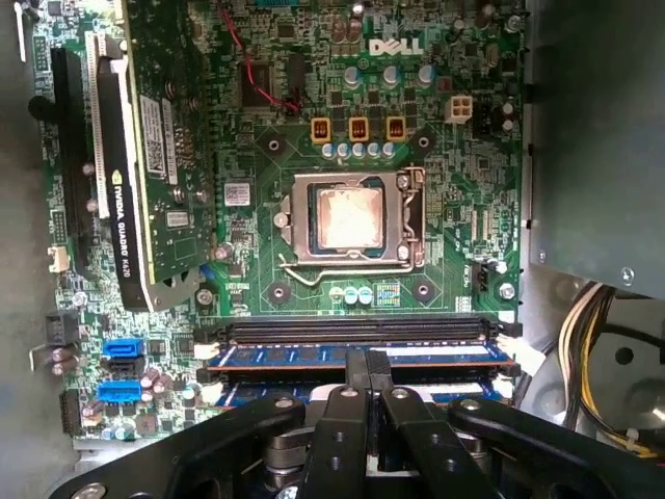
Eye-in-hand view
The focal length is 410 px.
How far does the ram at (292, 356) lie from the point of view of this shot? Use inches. The ram at (292, 356) sits about 7.9 in away.
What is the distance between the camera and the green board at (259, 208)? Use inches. Depth: 8.3 in.
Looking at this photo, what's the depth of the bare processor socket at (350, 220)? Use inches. It's about 8.1 in away.
